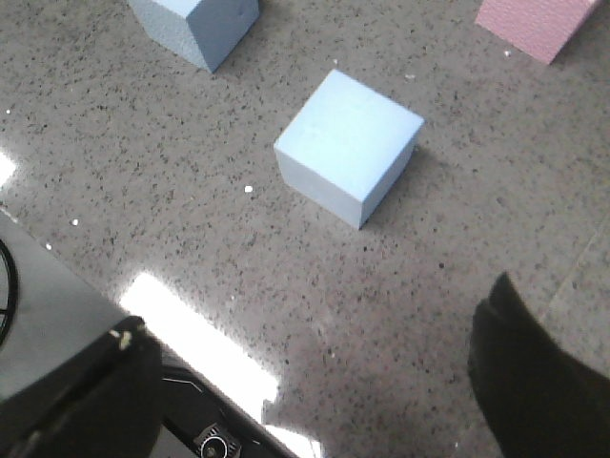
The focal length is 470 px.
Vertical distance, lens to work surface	0.289 m
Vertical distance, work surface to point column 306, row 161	0.059 m
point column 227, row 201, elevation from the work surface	0.000 m
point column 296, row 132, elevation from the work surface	0.059 m
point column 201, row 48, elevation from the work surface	0.029 m
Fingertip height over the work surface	0.169 m
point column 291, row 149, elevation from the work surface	0.059 m
